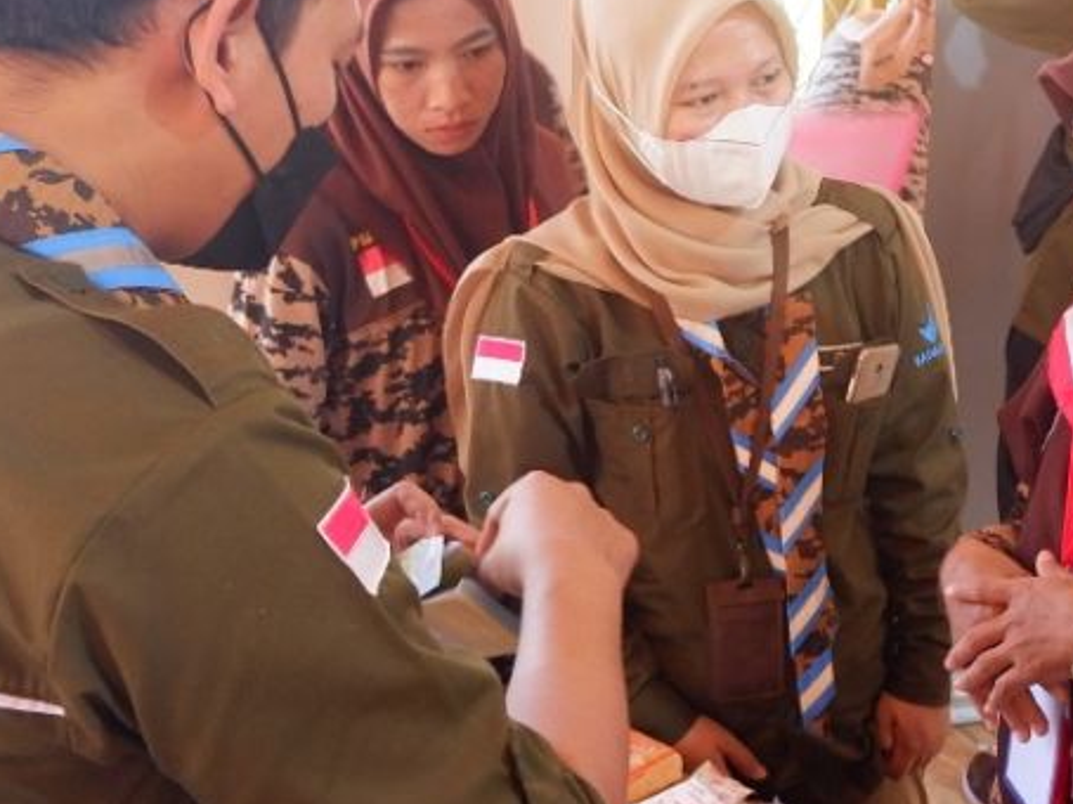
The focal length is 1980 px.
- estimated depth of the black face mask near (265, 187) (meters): 1.28
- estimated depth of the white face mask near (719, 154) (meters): 1.99
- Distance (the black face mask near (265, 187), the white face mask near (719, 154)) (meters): 0.76
